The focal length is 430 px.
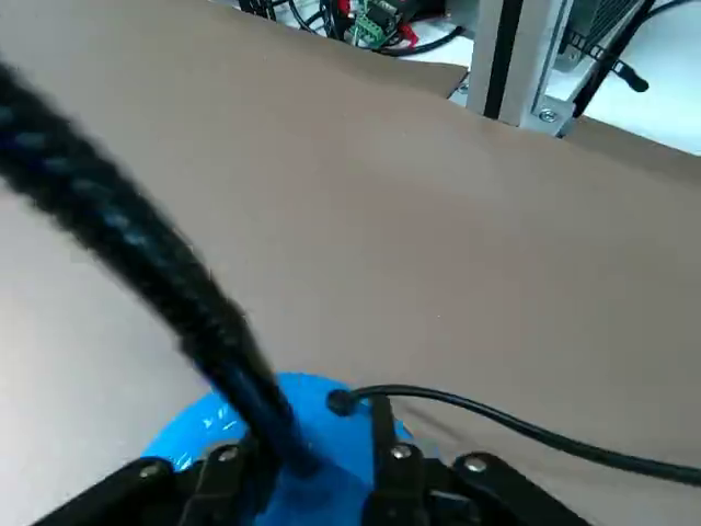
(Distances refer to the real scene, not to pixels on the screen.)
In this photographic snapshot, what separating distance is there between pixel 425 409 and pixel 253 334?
86 mm

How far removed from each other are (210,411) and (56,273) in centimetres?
14.3

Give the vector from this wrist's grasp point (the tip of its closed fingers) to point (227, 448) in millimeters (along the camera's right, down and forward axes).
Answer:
(-23, -8, -48)

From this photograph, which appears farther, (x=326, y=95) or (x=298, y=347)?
(x=326, y=95)

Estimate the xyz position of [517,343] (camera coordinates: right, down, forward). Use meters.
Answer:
(0.073, 0.034, 0.185)

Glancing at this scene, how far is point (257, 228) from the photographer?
0.237 meters

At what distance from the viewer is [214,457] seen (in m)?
0.105

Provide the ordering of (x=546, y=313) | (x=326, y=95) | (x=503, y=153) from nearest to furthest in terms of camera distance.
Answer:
(x=546, y=313)
(x=503, y=153)
(x=326, y=95)

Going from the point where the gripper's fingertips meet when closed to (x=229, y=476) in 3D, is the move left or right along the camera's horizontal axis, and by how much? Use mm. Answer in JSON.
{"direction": "left", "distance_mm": 20}

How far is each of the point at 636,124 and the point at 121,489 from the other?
0.316 m

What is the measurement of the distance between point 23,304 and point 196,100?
177mm

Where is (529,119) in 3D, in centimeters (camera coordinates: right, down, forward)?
(10.8, -8.8, 25.6)

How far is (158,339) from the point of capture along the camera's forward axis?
206 millimetres

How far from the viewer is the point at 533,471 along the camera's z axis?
0.158 m

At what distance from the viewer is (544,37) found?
0.209 m

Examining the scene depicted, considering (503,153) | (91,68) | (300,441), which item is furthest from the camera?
(91,68)

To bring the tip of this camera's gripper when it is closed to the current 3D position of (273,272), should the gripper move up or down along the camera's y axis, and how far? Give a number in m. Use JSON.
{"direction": "up", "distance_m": 0.051}

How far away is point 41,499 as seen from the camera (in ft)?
0.562

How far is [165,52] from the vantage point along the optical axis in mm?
355

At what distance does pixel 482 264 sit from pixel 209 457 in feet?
0.498

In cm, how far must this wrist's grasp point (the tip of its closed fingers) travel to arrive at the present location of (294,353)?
4.5

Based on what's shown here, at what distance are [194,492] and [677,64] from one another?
0.377 metres

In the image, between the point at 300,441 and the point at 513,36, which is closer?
the point at 300,441

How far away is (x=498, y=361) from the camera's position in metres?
0.182

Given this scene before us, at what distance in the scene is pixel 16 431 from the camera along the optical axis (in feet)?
0.616

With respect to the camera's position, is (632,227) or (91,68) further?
(91,68)

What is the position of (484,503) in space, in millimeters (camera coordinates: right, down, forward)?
(29, 52, 91)
